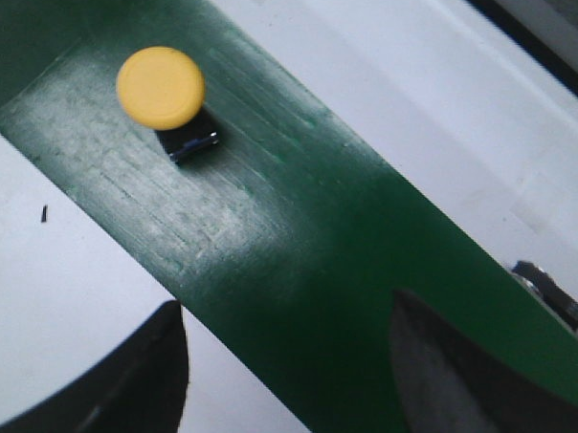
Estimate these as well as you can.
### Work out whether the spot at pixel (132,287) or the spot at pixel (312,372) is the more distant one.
the spot at pixel (132,287)

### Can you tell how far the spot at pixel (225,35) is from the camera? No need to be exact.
approx. 29 centimeters

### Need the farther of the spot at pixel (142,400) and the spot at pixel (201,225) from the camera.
the spot at pixel (201,225)

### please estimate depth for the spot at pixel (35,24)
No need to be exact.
approx. 28 centimeters

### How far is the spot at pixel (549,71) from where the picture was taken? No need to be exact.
approx. 39 centimeters

